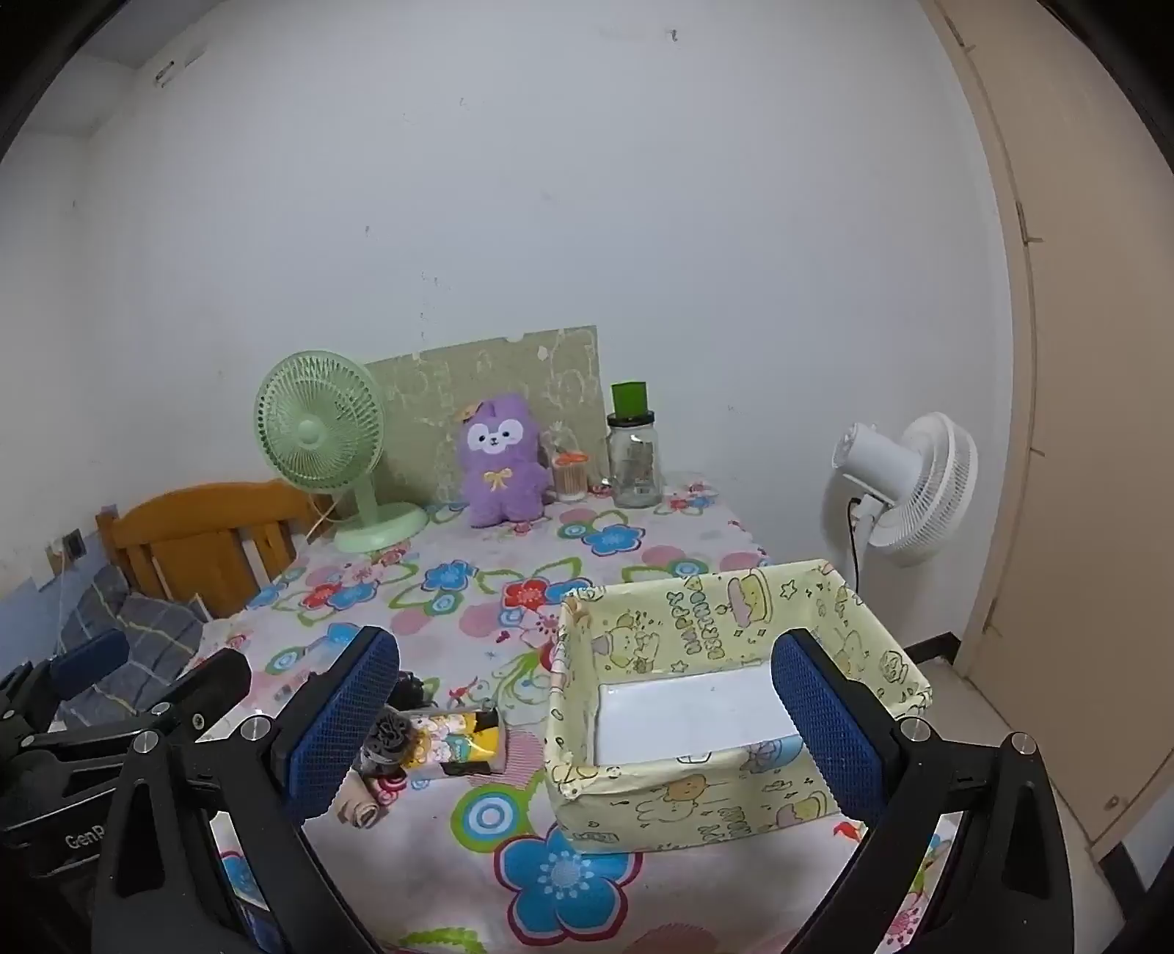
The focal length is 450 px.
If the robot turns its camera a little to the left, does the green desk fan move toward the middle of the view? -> yes
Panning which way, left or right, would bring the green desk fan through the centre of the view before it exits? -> left
